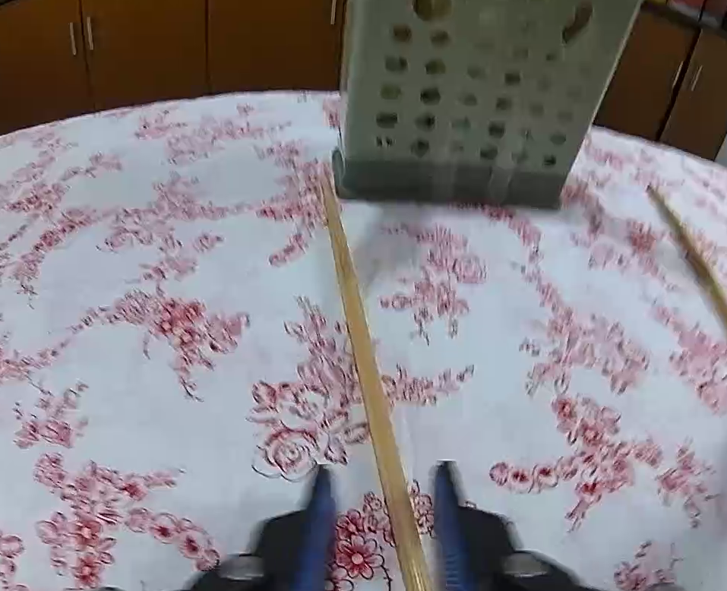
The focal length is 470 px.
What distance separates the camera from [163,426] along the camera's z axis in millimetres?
138

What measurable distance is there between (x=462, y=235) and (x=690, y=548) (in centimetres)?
16.9

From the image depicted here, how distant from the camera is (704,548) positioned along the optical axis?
114 millimetres

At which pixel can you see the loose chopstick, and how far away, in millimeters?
(363, 338), 167 millimeters

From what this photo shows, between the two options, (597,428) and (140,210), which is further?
(140,210)

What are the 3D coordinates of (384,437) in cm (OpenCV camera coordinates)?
(0.6, 4.4, 14.1)

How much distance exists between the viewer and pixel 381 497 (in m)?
0.127

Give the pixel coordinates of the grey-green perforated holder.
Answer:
[477, 87]

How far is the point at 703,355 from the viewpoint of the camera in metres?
0.182

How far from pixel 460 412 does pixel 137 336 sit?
12.2cm

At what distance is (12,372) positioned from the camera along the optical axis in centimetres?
14.6

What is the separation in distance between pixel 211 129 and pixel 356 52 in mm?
138

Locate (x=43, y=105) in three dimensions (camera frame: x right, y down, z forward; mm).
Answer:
(-1006, -641, 1144)

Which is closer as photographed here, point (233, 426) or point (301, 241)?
point (233, 426)

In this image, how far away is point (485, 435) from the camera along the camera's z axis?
14.5 centimetres

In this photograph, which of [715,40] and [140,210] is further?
[715,40]

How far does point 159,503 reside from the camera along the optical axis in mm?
120

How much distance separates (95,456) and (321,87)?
4.451 ft

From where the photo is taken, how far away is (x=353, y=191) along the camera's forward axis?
0.775ft
